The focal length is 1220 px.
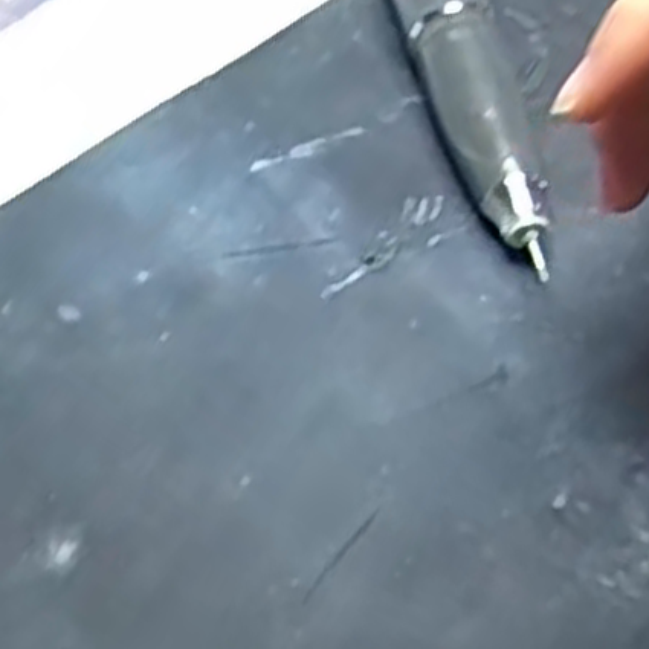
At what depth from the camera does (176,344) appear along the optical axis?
0.316 m

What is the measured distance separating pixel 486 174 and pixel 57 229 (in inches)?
4.61

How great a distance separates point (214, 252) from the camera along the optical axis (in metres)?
0.332

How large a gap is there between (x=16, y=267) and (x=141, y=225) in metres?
0.035

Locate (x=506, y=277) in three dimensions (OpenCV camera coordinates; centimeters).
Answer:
(4.8, -1.3, 32.4)

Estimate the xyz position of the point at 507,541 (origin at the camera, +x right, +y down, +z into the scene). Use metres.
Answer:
(0.042, 0.049, 0.281)

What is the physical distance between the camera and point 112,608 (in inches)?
10.87

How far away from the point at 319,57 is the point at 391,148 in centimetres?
4.5

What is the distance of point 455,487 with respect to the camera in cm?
29.0

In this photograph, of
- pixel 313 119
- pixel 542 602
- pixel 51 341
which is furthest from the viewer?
pixel 313 119

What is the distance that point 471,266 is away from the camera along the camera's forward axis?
0.327 metres

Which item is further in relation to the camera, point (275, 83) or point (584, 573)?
point (275, 83)

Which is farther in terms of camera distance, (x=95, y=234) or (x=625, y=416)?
(x=95, y=234)

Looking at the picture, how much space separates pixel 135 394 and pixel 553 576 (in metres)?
0.109

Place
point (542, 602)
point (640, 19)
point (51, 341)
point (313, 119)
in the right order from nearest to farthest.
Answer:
1. point (640, 19)
2. point (542, 602)
3. point (51, 341)
4. point (313, 119)

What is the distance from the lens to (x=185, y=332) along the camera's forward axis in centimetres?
31.8

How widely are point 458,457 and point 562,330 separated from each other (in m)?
0.046

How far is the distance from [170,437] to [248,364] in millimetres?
27

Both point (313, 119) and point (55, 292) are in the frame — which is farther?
point (313, 119)

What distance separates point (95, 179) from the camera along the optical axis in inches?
13.64

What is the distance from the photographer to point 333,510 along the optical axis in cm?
28.8

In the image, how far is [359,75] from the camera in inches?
14.49

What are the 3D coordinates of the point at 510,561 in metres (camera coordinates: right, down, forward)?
(0.042, 0.053, 0.279)
